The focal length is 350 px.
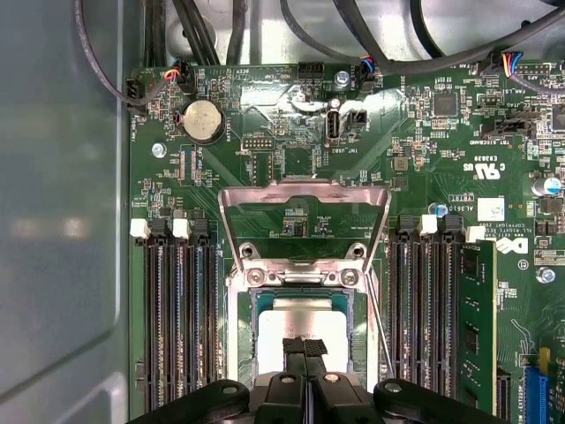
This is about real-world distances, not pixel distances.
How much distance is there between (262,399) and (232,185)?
0.342ft

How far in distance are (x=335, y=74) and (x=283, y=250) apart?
93 millimetres

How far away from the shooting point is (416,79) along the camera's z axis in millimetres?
176

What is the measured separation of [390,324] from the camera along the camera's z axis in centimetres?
17.4

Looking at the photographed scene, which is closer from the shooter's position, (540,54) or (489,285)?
(489,285)

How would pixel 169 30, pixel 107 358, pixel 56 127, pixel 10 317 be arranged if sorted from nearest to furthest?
pixel 10 317 → pixel 56 127 → pixel 107 358 → pixel 169 30

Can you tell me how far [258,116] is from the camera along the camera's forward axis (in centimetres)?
17.9

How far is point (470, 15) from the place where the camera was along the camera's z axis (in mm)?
187

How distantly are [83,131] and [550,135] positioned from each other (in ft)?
0.723

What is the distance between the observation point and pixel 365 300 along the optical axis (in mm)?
174

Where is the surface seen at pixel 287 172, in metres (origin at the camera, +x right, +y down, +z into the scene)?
(0.003, -0.022, 0.178)

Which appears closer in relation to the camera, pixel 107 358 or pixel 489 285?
pixel 489 285

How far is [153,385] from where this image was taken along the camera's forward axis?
0.589ft

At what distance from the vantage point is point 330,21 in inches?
7.55

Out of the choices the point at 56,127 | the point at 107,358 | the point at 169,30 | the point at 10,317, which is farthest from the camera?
the point at 169,30

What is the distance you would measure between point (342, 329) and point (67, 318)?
0.120m

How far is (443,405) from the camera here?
9.7 centimetres

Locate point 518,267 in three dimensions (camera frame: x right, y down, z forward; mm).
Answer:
(118, 25, 173)

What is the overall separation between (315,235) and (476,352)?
8.9cm

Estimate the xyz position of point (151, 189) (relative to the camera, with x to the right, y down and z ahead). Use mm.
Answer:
(-68, -14, 181)

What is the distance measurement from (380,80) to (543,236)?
11.2 cm

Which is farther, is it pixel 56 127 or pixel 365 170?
pixel 365 170

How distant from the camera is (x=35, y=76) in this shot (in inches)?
4.75
